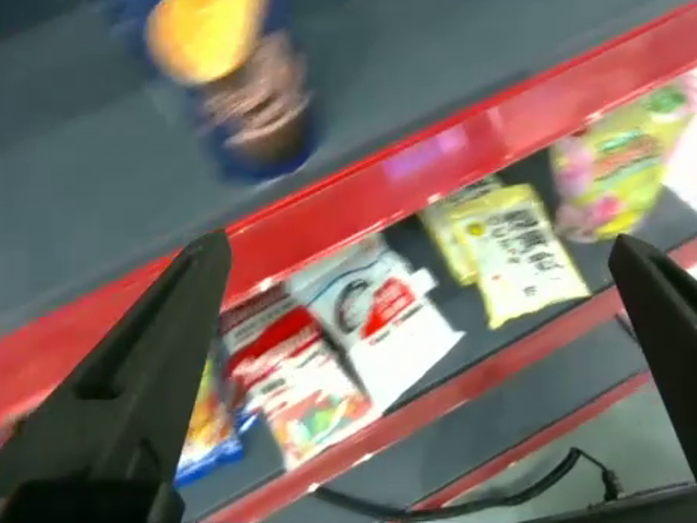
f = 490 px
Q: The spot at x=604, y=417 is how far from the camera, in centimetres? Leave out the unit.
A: 99.8
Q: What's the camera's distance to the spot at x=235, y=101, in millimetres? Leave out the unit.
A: 214
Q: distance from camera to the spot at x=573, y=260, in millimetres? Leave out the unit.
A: 643
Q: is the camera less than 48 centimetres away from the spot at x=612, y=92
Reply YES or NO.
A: YES
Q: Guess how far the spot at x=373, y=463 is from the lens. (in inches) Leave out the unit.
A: 37.1
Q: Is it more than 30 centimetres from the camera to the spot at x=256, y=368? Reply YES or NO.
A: YES
